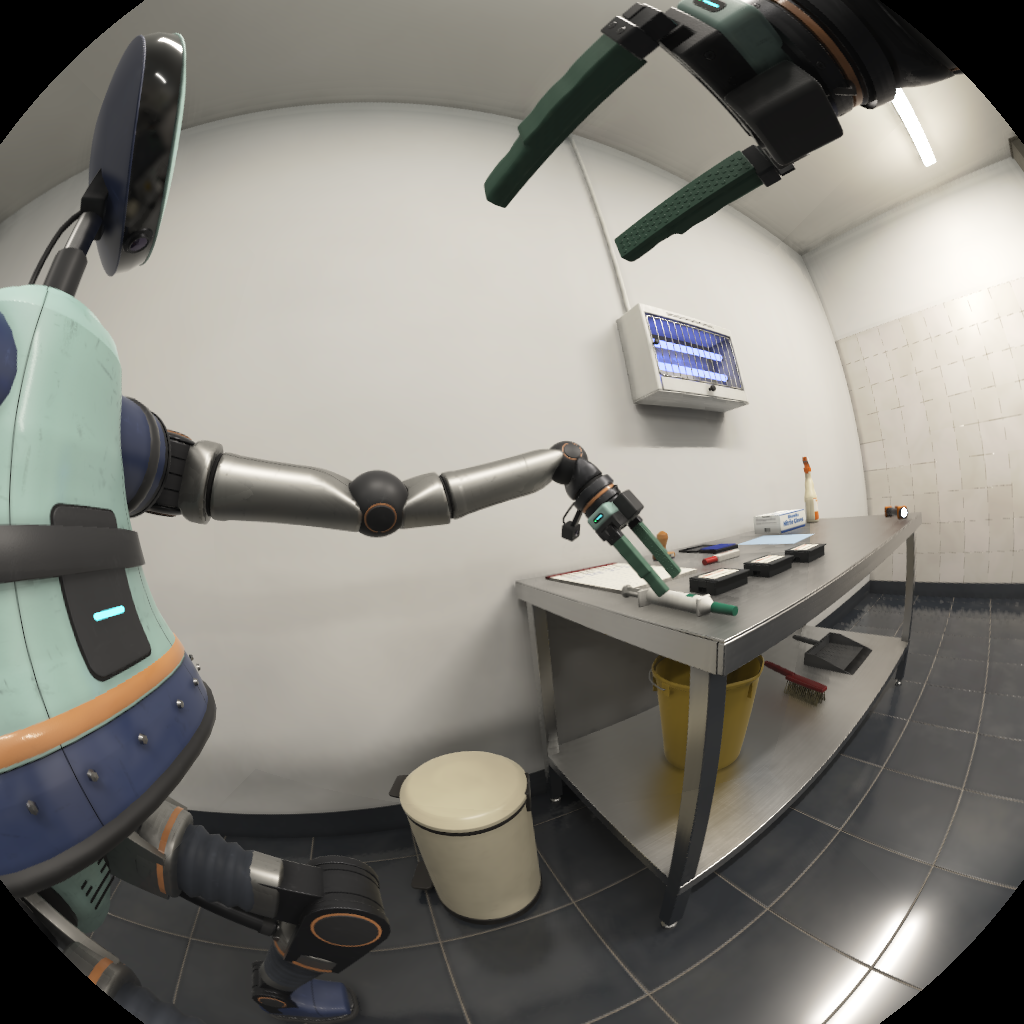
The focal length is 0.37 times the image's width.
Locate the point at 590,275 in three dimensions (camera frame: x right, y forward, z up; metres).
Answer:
(0.271, 1.117, 0.816)

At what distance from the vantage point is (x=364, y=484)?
438 mm

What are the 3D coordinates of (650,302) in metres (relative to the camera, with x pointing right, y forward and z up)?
(0.516, 1.203, 0.781)

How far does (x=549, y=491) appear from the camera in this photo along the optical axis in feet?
3.31

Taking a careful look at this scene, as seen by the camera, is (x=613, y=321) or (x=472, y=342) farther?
(x=613, y=321)

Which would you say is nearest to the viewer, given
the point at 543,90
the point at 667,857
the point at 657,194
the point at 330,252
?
the point at 667,857

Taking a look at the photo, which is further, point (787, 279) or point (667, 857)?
point (787, 279)

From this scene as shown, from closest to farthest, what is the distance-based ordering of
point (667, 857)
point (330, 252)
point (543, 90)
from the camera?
point (667, 857) → point (330, 252) → point (543, 90)

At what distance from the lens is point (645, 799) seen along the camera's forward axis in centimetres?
63.8

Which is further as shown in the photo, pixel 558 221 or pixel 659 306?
pixel 659 306

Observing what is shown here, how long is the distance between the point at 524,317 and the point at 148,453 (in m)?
1.01

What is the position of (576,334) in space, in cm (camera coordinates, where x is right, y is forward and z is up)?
(19.9, 107.5, 54.8)

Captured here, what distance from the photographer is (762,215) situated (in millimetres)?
1614

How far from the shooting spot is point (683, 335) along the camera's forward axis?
107.6 centimetres

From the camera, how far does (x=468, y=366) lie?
3.122ft

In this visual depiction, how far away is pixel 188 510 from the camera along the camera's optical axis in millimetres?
320

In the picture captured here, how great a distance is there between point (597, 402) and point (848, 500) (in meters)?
2.00

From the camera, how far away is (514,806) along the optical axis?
51.8 centimetres

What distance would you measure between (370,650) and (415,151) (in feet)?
5.48

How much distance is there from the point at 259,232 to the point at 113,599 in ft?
3.94

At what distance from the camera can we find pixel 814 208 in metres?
1.38

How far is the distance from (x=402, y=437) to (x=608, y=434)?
0.59 meters

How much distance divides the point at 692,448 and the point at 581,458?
0.86m
